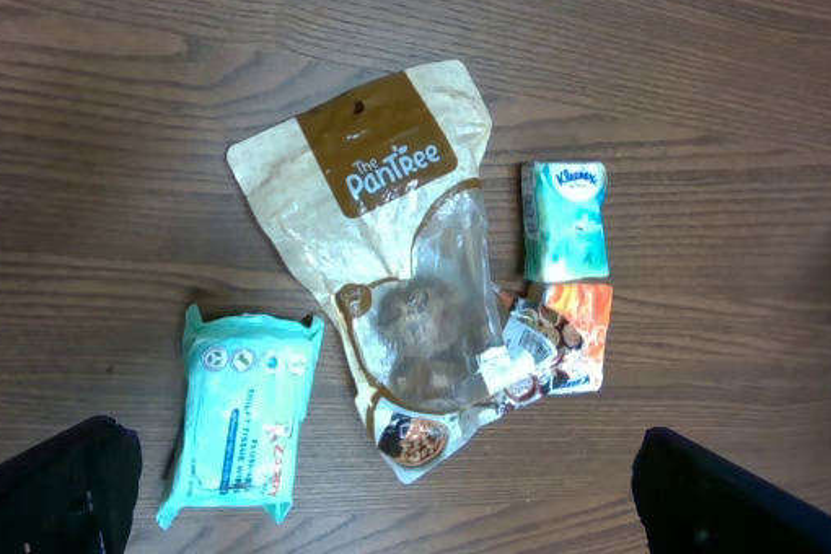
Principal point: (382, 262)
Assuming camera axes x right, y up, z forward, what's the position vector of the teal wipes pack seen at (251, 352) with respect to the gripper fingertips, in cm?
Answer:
[-7.1, -1.6, 19.8]
